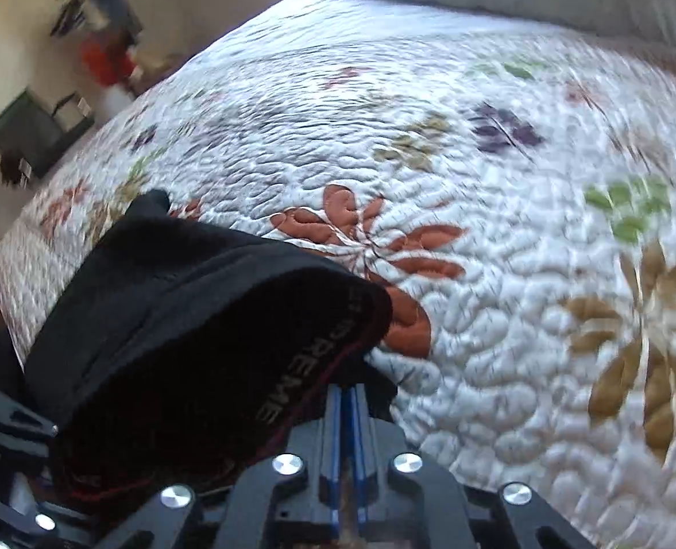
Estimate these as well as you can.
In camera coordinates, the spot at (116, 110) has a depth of two thousand forty-eight millimetres.
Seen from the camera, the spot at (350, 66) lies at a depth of five hundred fifteen millimetres.
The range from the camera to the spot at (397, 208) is two hundred sixty-eight millimetres.
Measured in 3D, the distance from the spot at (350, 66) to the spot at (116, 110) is two thousand four hundred forty-three millimetres.
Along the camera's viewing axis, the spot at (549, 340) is one hundred seventy-one millimetres out.
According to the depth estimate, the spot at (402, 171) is two hundred ninety-five millimetres from the camera.
